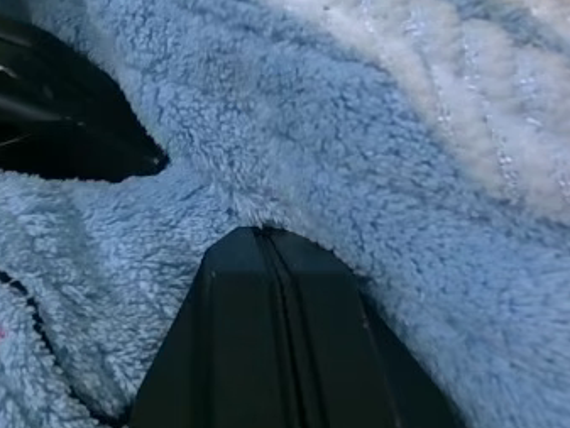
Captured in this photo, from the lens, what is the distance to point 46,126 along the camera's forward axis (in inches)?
4.05

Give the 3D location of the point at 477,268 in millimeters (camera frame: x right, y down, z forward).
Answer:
(21, 6, 80)

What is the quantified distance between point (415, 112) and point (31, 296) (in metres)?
0.05

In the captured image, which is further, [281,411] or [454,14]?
[454,14]

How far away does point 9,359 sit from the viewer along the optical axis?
0.07 meters

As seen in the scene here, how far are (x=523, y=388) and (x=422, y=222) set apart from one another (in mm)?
21

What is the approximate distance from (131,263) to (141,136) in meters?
0.02

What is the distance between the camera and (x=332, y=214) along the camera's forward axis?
0.09 meters

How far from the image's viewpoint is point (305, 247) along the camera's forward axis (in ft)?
0.29

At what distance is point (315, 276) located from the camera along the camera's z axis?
0.263ft

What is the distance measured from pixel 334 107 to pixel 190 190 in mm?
27

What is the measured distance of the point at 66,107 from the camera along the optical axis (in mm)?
102

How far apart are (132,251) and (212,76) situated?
2.9 cm

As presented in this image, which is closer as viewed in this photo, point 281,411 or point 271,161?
point 281,411

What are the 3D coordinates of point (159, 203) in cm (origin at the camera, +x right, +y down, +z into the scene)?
(-1.9, -0.2, 10.2)

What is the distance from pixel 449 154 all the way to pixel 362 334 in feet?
0.08

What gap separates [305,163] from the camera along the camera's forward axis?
0.300 ft

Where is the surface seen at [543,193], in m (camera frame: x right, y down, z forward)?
(0.029, -0.002, 0.079)

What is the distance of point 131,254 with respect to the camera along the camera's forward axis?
0.10 meters

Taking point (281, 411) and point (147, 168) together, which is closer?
point (281, 411)

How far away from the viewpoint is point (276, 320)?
0.236 ft
